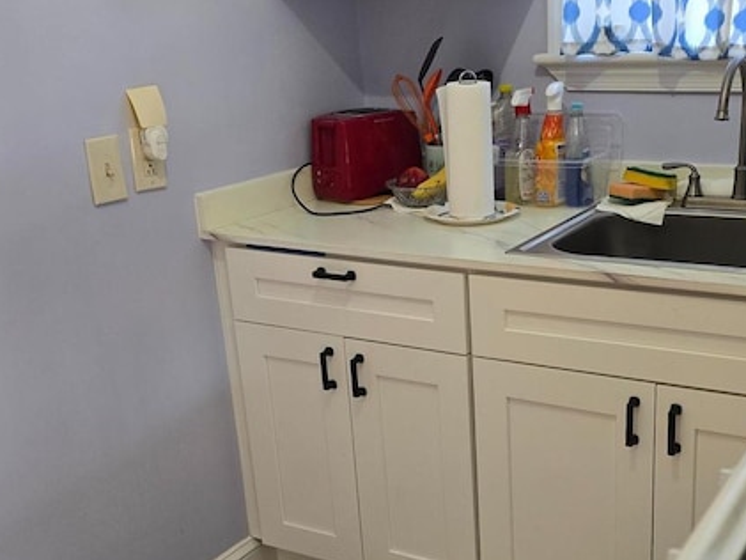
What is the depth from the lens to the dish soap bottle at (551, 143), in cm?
238.5
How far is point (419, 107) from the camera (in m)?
2.60
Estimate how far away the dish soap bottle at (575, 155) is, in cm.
240.6
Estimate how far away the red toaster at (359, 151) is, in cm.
252.5
